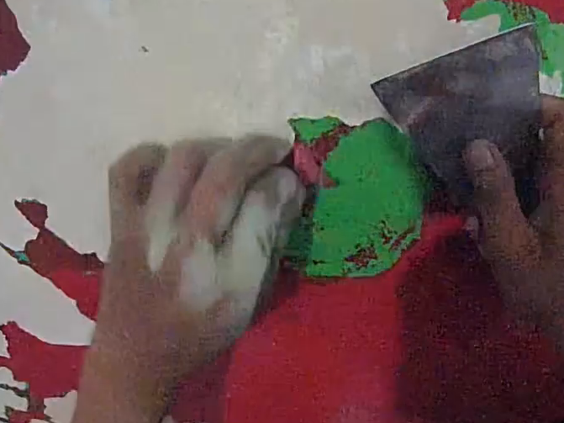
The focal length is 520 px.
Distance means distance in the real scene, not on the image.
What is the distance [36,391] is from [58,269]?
0.148m

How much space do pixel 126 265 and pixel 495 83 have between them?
0.179 m

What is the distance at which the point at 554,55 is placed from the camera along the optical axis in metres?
0.219

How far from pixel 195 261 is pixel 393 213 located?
120 millimetres

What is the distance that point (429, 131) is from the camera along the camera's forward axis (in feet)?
0.751

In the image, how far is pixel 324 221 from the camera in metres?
0.272

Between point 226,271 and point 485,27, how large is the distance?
0.502 ft

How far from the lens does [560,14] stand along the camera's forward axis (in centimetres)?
20.6

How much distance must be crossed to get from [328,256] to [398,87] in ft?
0.373

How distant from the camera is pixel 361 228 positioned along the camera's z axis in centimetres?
27.9

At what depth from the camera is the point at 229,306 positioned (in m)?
0.208

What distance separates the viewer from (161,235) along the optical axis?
8.12 inches

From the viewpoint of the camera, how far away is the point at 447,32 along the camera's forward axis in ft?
0.682

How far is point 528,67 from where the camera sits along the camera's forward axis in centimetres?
19.9

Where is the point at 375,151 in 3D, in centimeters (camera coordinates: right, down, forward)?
(4.5, -2.8, 24.3)

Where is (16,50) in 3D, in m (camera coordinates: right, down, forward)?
(-0.111, -0.064, 0.186)

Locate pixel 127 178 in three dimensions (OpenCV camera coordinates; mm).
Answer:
(-64, -13, 209)
